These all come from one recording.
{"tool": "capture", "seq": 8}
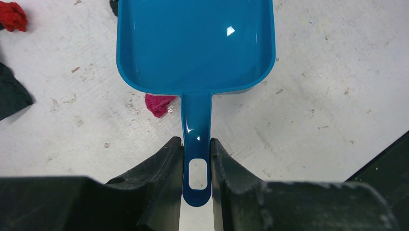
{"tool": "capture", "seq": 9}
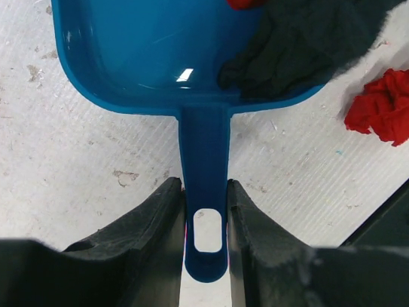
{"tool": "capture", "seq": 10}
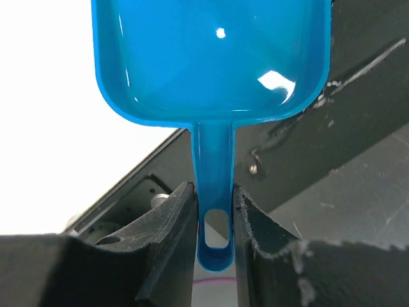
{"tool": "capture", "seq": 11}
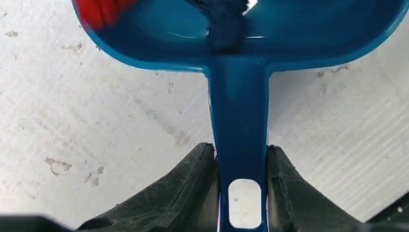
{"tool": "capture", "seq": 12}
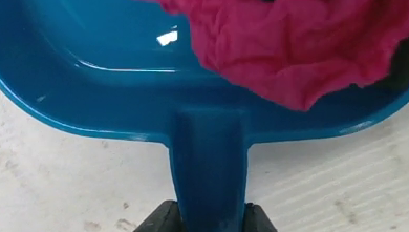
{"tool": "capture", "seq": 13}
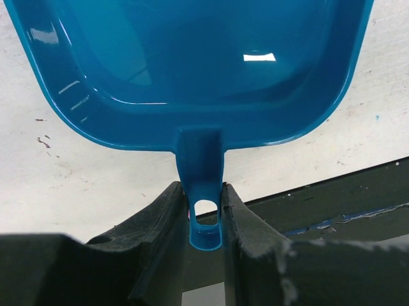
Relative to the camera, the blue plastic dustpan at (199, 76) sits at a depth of fourteen centimetres.
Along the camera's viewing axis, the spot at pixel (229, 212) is ten centimetres out.
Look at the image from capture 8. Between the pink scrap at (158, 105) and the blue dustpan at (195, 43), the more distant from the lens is the pink scrap.
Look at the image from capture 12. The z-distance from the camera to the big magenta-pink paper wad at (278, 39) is ten centimetres.
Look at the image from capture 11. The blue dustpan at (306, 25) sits fourteen centimetres from the camera.
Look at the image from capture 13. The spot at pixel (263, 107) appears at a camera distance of fifteen centimetres.
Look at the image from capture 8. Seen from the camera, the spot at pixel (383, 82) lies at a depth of twenty-nine centimetres.
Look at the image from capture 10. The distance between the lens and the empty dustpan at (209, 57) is fourteen centimetres.
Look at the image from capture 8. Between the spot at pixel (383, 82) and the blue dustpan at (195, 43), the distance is thirty centimetres.
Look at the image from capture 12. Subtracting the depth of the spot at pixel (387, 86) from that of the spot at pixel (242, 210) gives two centimetres.
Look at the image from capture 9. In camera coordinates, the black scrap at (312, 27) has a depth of eleven centimetres.
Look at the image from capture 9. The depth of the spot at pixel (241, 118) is eighteen centimetres.
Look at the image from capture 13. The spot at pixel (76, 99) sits thirteen centimetres from the camera.
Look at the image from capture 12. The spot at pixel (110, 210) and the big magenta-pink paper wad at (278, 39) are twelve centimetres apart.
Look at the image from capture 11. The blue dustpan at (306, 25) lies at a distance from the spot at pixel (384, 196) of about eleven centimetres.
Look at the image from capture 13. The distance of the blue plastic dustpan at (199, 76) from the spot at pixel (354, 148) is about thirteen centimetres.
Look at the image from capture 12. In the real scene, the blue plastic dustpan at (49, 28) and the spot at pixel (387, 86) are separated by ten centimetres, point to point.
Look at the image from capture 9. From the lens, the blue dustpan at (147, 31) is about fifteen centimetres away.
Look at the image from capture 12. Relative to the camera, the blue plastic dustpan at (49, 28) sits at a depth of fourteen centimetres.
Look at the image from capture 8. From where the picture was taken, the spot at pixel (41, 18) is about twenty-eight centimetres away.
